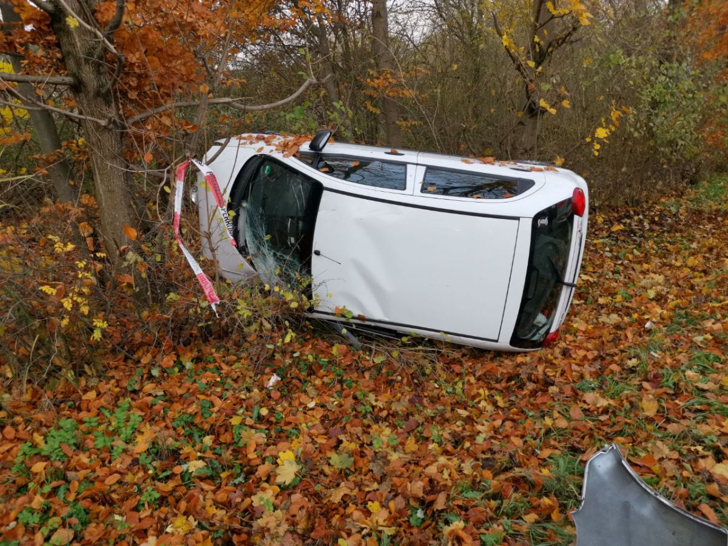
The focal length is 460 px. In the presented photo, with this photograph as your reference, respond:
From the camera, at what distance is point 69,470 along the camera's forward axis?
3.05 metres

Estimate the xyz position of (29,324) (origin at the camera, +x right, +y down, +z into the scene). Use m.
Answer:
(-2.55, 0.40, 3.53)

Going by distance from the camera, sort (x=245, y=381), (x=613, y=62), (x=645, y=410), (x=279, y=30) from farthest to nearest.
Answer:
(x=279, y=30) → (x=613, y=62) → (x=245, y=381) → (x=645, y=410)

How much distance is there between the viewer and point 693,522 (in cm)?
227

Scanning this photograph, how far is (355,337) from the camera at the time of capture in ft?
14.7

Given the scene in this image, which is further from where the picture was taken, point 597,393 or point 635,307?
point 635,307

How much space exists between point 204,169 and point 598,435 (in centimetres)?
356

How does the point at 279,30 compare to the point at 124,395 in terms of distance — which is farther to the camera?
the point at 279,30

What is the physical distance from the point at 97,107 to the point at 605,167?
807 cm

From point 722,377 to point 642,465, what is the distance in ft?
4.25

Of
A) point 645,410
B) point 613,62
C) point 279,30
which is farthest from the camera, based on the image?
point 279,30

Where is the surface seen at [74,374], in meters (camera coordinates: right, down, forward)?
(-2.40, 0.84, 3.84)

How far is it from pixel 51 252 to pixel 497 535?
392 centimetres

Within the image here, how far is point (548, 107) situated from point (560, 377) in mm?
3796

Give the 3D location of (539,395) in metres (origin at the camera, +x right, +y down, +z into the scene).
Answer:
(1.46, 1.02, 3.86)

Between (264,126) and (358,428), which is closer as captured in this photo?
(358,428)

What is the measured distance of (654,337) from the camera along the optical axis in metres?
4.38

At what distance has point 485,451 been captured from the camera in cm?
335

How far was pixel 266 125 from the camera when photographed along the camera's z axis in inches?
356

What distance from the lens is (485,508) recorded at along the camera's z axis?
280 centimetres

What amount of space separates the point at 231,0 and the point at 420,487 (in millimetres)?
4606

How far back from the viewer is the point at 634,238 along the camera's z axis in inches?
298

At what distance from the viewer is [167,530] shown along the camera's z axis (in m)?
2.69
